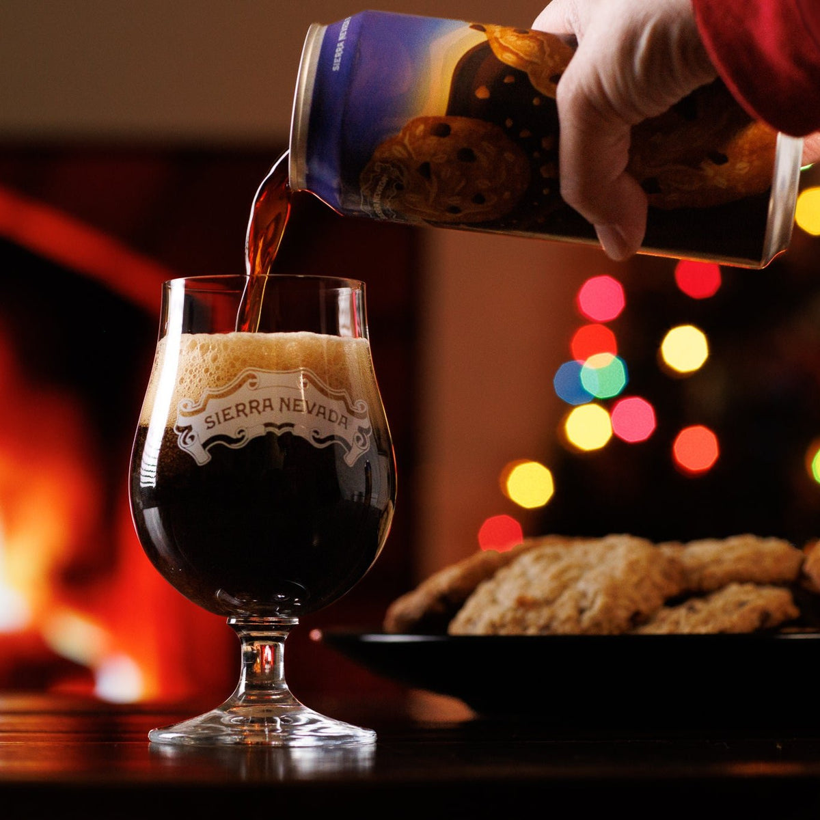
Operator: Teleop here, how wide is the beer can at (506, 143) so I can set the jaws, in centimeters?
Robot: Around 6.5 cm, I'd say.
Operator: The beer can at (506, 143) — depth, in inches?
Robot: The beer can at (506, 143) sits about 22.1 in away.
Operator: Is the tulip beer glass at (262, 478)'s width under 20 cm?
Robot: Yes
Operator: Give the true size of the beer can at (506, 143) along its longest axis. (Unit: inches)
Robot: Roughly 6.4 in at its longest.
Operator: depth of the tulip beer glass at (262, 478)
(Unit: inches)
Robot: Roughly 21.1 in.
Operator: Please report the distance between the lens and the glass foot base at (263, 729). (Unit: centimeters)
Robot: Roughly 52.5 cm from the viewpoint.
